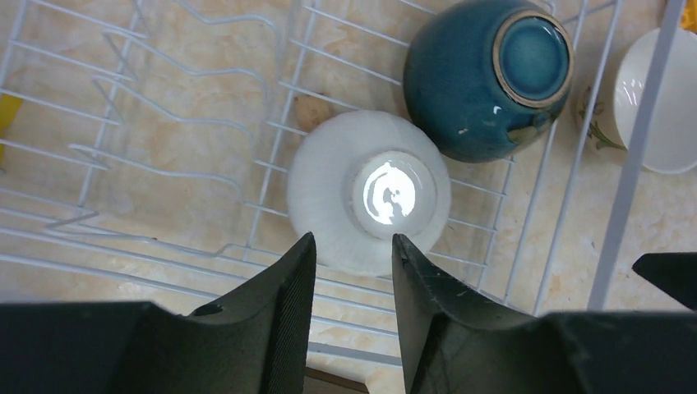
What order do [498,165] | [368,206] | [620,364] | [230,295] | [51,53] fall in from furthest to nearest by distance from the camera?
[498,165], [51,53], [368,206], [230,295], [620,364]

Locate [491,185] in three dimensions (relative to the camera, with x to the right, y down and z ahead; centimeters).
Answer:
(12.5, -1.1, 32.3)

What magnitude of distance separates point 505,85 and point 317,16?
0.518 ft

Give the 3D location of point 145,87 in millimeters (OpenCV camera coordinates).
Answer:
(-152, -80, 256)

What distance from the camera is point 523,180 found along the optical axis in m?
0.330

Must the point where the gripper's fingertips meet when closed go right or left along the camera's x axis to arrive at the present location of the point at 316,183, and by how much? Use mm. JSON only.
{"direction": "left", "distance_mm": 22}

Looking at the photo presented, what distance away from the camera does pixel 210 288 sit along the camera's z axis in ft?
0.895

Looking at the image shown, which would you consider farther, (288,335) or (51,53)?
(51,53)

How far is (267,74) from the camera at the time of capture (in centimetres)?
27.5

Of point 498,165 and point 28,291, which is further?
point 498,165

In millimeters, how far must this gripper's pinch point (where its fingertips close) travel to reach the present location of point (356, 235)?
61

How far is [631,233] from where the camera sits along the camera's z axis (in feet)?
1.180

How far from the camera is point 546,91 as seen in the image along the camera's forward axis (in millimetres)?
223

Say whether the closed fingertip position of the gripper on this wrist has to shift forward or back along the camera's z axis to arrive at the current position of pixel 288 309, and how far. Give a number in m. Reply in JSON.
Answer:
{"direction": "back", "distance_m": 0.063}

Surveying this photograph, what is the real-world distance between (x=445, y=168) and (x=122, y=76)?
0.236 metres

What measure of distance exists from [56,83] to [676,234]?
576 mm

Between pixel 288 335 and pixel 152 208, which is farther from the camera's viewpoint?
pixel 152 208

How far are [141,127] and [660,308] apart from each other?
1.712 ft

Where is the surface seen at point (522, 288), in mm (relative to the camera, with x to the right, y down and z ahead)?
(159, 87, 335)

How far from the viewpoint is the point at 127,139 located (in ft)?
0.837

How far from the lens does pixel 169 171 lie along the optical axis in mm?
262

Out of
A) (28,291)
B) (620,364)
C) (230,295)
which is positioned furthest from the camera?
(28,291)

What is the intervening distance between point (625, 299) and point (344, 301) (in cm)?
29.5

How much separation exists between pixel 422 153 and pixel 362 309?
0.151m

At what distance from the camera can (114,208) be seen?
255 millimetres

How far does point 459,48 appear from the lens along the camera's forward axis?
225 millimetres

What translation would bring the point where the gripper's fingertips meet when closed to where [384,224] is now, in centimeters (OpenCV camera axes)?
(1.7, -0.4, 5.3)
